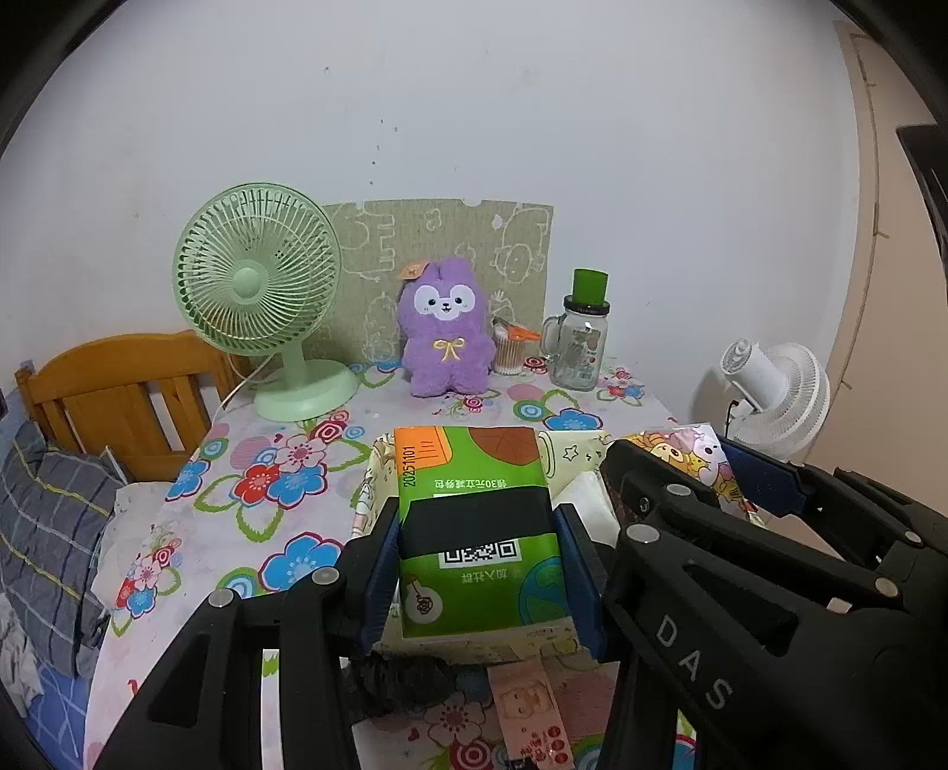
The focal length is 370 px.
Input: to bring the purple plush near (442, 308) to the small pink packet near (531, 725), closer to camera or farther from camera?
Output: Closer
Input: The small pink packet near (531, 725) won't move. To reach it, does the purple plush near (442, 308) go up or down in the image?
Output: Down
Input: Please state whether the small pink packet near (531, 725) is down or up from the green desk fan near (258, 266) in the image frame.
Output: Down
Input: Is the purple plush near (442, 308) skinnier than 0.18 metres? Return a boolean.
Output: True
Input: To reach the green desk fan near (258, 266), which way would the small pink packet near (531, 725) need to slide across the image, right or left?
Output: Left
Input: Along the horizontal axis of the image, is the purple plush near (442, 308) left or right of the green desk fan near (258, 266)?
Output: Right
